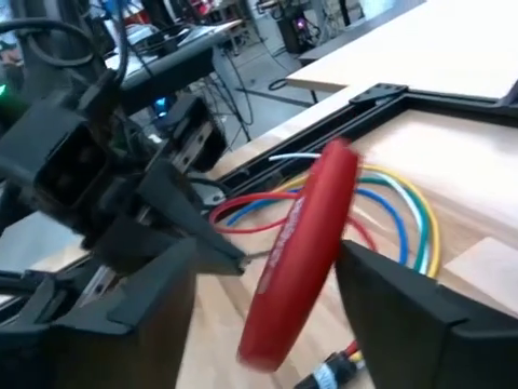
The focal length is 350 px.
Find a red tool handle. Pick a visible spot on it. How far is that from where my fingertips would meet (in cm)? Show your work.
Where the fingertips would meet: at (269, 255), depth ≈ 10.9 cm
Red tool handle: at (303, 253), depth ≈ 9.5 cm
Forward = object depth − fingertip depth = 9.5 − 10.9 = -1.4 cm
Right of the fingertips ≈ 0.8 cm
Down from the fingertips ≈ -0.3 cm
Straight-line distance = √(forward² + right² + down²) = √((-1.4)² + 0.8² + (-0.3)²) = 1.6 cm
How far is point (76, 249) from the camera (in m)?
0.53
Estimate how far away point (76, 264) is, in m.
0.49
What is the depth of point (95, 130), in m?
0.20
